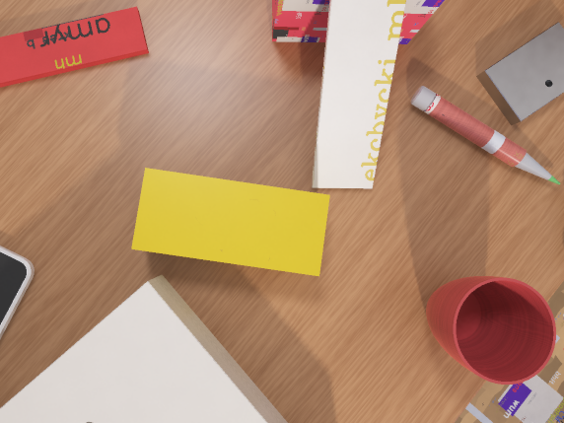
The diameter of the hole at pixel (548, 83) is 0.5 cm.
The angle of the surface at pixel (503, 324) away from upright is 12°.
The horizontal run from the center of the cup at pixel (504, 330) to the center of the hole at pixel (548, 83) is 17.0 cm.
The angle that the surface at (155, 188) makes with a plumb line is 90°.
